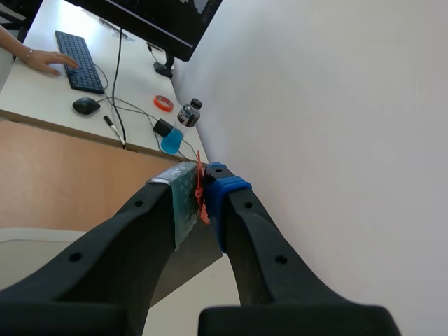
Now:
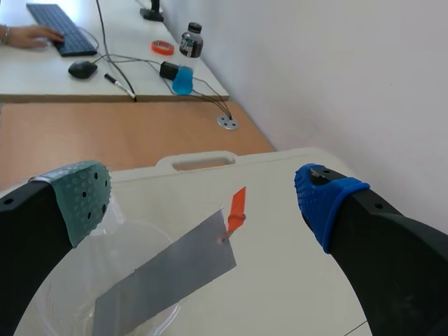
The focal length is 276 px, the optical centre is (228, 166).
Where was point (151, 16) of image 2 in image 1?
[162, 71]
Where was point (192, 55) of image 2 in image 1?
[187, 124]
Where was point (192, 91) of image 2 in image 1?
[177, 151]
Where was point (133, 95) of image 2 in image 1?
[124, 142]
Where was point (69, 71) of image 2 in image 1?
[73, 104]
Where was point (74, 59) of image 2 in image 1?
[82, 93]
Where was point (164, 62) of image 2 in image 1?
[161, 119]
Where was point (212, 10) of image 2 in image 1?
[216, 88]
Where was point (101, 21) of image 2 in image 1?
[118, 64]
